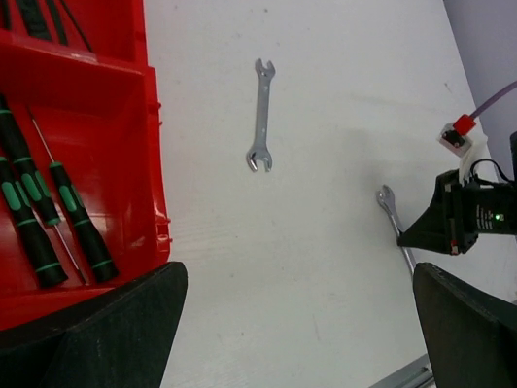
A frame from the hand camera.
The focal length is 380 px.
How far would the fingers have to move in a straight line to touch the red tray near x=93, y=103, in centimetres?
around 24.4 cm
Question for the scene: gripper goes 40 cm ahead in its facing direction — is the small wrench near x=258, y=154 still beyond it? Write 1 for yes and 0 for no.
0
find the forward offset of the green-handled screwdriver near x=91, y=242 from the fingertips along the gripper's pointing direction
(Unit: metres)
around 0.088 m
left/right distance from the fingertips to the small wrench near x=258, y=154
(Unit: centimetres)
5.5 cm to the left
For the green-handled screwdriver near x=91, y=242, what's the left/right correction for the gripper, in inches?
6.3 in to the left
